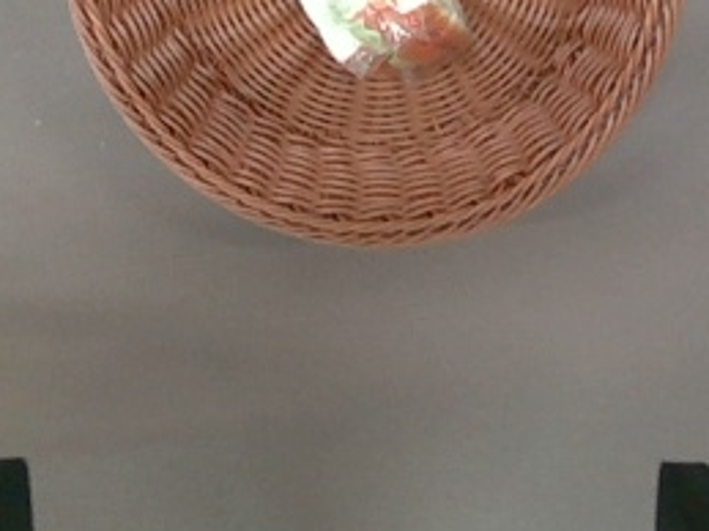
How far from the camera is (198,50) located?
549mm

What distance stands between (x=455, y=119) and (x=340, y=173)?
0.067 metres

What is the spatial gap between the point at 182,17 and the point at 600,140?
222mm

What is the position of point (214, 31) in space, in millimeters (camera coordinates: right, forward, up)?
(-72, 545, 121)

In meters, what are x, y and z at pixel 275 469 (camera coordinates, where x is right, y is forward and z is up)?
(-0.046, 0.659, -0.120)

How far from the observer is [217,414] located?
25.49 inches

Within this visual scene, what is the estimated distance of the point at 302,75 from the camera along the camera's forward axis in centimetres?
55.0

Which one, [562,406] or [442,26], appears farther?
[562,406]

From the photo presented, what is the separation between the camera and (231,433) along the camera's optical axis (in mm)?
652

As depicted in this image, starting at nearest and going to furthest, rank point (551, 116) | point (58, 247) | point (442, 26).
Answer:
point (442, 26) → point (551, 116) → point (58, 247)

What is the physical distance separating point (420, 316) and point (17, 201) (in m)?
0.234

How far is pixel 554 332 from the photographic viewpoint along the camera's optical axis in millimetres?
611

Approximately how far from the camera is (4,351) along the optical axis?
2.102ft

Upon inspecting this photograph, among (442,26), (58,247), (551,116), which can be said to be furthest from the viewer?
(58,247)

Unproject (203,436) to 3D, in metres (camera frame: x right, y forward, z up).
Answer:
(-0.088, 0.654, -0.099)

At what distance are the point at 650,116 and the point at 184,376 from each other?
30.5 cm

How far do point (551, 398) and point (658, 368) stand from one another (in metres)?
0.064

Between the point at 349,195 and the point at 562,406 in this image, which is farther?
the point at 562,406

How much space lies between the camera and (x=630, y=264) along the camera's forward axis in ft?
1.940

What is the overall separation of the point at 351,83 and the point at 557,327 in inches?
7.31

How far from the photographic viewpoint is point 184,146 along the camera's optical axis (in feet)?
1.741

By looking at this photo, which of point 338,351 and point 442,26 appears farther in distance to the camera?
point 338,351

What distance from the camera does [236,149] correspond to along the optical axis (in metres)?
0.545
